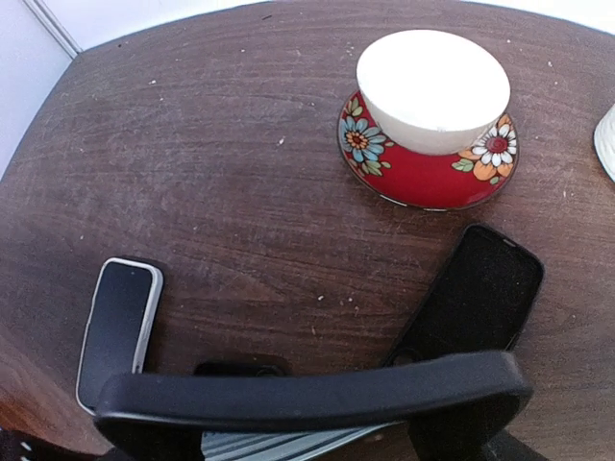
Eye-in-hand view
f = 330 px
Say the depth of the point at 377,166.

0.260 metres.

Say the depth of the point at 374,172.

0.256 metres.

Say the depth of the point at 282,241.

0.260 metres.

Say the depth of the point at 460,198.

0.230 metres.

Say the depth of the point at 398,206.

0.252 metres.

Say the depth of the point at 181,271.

0.267 metres.

